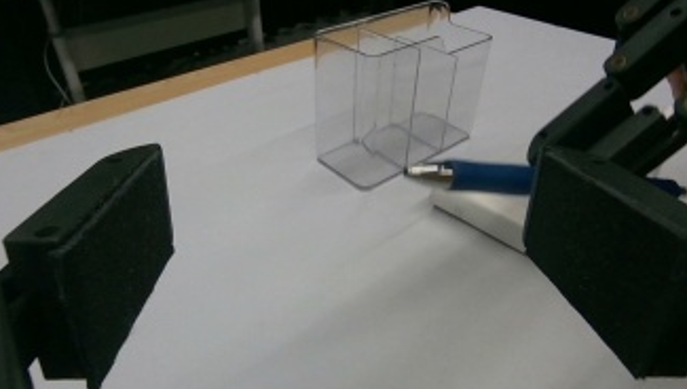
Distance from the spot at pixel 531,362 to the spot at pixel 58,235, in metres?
0.227 m

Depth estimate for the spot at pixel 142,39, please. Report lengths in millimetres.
1668 mm

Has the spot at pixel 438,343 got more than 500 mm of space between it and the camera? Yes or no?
no

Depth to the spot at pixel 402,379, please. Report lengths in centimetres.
22.1 cm

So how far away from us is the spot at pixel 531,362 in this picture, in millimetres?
230 mm

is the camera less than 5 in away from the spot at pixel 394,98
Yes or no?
no

